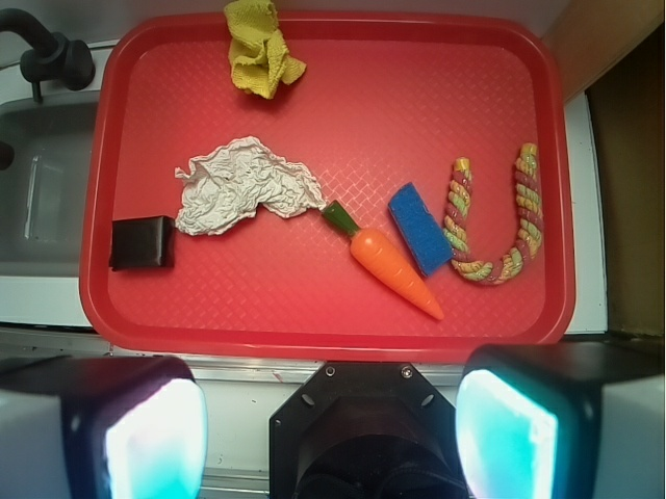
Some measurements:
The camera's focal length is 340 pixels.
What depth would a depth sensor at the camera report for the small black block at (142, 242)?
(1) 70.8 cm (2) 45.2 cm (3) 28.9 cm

(3)

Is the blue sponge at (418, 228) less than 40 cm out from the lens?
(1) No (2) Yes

(2)

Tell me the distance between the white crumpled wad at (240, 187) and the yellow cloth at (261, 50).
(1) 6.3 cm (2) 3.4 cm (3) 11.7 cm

(3)

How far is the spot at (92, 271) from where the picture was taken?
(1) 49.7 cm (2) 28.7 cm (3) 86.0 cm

(2)

